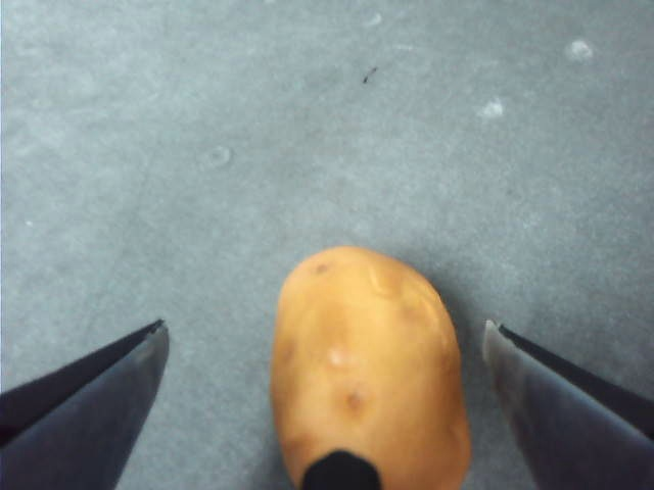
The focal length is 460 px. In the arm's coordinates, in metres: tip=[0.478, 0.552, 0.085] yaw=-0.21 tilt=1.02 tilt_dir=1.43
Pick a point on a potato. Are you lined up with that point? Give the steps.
Potato: pixel (368, 372)
Spot straight below the gripper: (334, 332)
Error right in the picture ≈ 0.009 m
Error up in the picture ≈ -0.014 m
Picture right, in the arm's axes = (cos(yaw), sin(yaw)) = (cos(-0.21), sin(-0.21)) = (0.978, -0.208)
Picture up, in the arm's axes = (-sin(yaw), cos(yaw)) = (0.208, 0.978)
Move = error right × picture right + error up × picture up = 0.009 × (0.978, -0.208) + (-0.014) × (0.208, 0.978) = (0.006, -0.016) m
New position = tip + move = (0.478, 0.552) + (0.006, -0.016) = (0.484, 0.536) m
Length of the move = √(0.006² + (-0.016)²) = 0.017 m
Lined up (within 0.02 m)? 0.017 < 0.02, so yes
